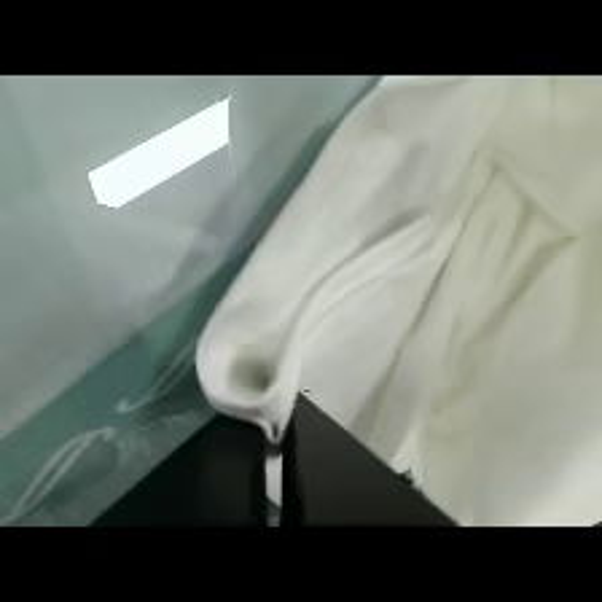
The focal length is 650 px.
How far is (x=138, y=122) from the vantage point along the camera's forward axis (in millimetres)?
104

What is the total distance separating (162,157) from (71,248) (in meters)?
0.022

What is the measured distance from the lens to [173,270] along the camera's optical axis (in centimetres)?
13.0

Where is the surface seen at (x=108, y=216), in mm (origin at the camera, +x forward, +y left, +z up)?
(111, 29, 16)

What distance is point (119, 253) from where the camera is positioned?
0.118 meters

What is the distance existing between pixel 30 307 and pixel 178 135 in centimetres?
3.9

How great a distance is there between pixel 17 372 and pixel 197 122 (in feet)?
0.180

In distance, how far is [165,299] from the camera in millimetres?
133

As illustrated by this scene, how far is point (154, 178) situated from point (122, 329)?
0.105ft

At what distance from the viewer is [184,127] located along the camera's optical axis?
11.3cm

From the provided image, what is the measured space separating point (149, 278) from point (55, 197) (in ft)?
0.096

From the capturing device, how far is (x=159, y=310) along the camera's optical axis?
0.133 meters

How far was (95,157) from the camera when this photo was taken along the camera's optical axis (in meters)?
0.102

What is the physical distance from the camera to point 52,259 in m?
0.107

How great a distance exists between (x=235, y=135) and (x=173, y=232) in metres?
0.022

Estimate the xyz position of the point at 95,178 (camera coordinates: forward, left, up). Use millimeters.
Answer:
(105, 30, 22)

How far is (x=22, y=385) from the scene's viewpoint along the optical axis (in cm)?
11.8

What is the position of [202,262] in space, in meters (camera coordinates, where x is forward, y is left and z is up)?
(0.135, 0.016, 0.010)
